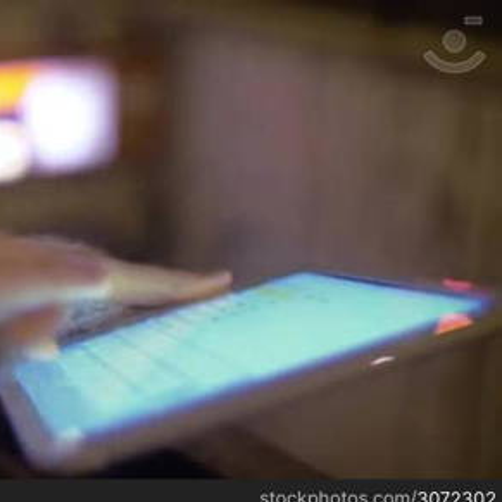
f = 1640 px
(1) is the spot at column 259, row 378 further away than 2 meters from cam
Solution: nope
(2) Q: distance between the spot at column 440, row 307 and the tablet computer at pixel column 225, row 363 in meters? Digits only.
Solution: 0.116
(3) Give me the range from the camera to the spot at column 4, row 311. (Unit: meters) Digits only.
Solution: 0.671
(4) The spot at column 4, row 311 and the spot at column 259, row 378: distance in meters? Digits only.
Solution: 0.113
